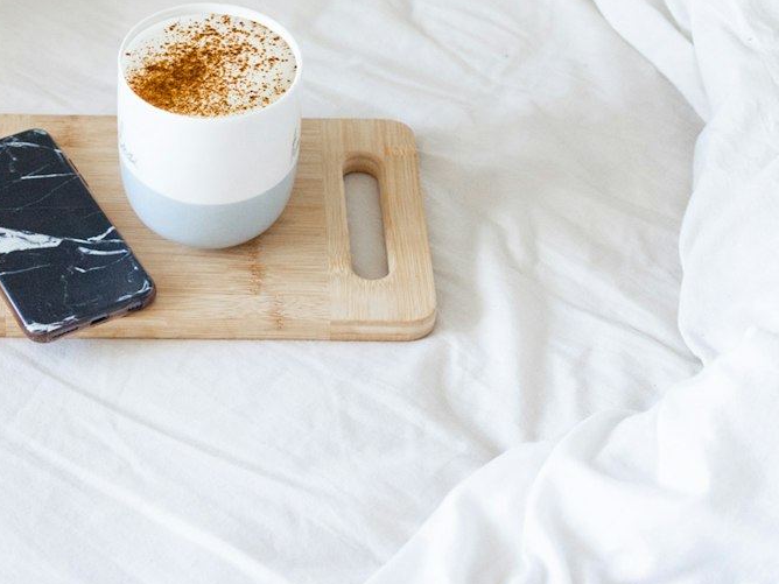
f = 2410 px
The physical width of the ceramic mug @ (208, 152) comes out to 0.3 ft.
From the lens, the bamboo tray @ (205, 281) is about 4.1 ft away.
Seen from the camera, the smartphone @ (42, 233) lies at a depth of 4.1 ft.
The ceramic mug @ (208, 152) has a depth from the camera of 4.0 ft.
